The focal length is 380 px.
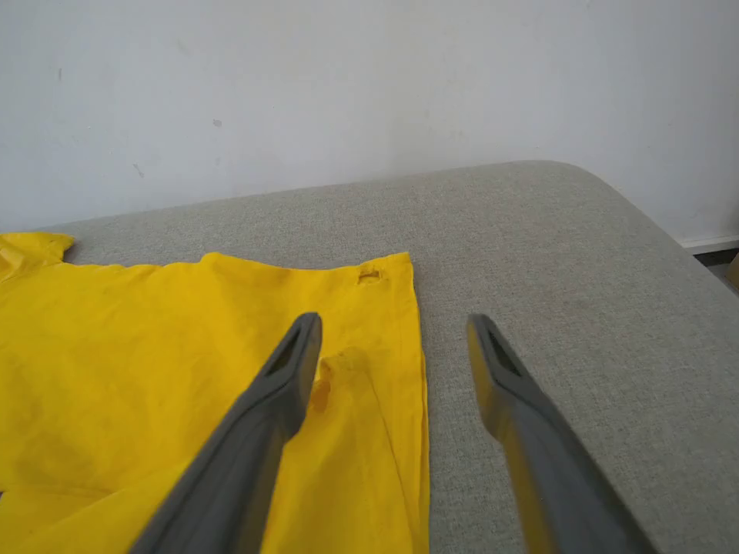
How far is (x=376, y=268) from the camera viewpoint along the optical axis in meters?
0.280

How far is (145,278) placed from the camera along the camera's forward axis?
304 millimetres

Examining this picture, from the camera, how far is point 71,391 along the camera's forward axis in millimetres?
234

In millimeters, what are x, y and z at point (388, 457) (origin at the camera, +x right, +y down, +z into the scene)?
(9, 90, 188)

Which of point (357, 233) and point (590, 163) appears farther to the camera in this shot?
point (590, 163)

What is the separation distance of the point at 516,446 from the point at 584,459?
1.2 cm

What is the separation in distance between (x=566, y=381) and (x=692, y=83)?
0.547 m

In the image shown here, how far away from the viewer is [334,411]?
0.675ft

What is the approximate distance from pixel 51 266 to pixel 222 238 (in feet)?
0.450

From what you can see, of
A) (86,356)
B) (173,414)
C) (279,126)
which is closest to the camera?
(173,414)

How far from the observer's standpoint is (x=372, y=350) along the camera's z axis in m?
0.234

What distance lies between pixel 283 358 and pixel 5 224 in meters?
0.689

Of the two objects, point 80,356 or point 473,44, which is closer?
point 80,356

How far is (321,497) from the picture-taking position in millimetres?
172

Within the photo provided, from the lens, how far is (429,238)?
321mm

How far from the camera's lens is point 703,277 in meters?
0.275

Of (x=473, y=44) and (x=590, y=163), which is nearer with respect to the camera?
(x=473, y=44)

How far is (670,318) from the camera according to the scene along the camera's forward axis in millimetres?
245

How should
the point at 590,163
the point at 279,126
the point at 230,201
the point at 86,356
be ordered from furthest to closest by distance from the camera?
the point at 590,163 > the point at 279,126 > the point at 230,201 > the point at 86,356

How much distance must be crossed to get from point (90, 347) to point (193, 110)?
0.331 meters

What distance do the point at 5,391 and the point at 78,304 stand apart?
0.071 metres

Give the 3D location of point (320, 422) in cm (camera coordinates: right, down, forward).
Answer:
(-2.6, 7.7, 20.2)

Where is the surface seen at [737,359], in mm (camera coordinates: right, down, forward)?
(234, 53, 220)
